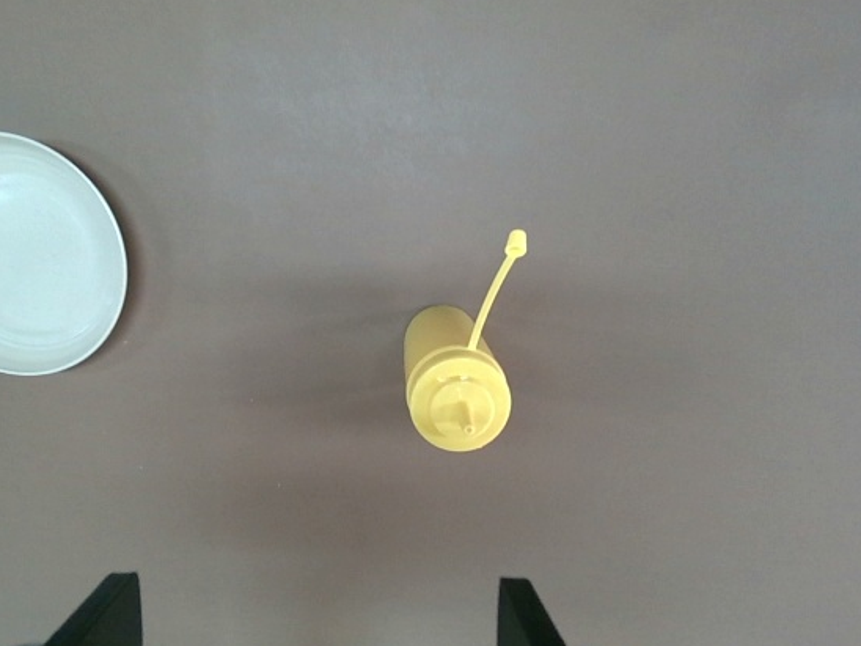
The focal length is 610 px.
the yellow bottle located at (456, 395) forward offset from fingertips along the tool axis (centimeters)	20.0
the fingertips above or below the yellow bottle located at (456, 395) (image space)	below
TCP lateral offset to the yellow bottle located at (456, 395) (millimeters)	right by 66
